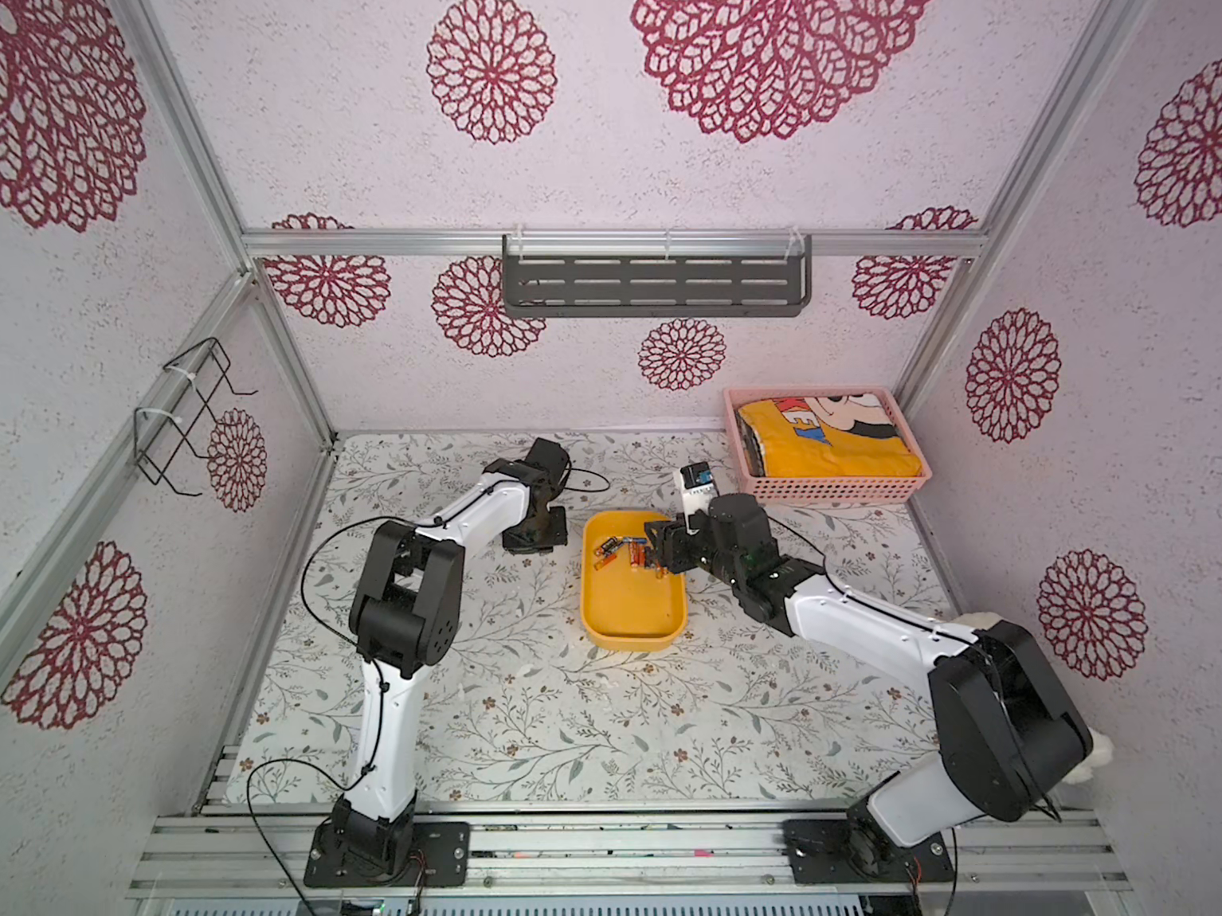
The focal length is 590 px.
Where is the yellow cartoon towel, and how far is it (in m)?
(858, 435), 1.142 m
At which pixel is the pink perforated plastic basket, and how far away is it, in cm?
(790, 444), 109.1 cm
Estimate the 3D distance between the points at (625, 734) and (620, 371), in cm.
67.5
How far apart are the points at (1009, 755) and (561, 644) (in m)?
0.616
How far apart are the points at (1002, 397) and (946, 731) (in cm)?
70.7
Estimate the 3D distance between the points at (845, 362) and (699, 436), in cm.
31.6
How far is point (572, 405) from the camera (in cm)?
123.9
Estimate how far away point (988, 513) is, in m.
0.987
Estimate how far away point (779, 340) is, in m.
1.137
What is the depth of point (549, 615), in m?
0.976
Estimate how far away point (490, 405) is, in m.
1.231
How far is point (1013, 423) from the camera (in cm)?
93.4
